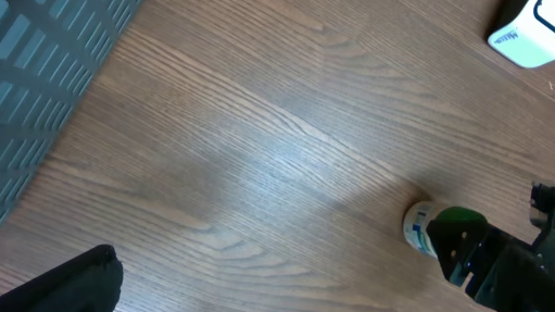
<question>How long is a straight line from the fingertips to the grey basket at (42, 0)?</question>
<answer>Around 201 mm to the grey basket at (42, 0).</answer>
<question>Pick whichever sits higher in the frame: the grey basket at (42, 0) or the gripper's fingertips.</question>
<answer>The grey basket at (42, 0) is higher in the frame.</answer>
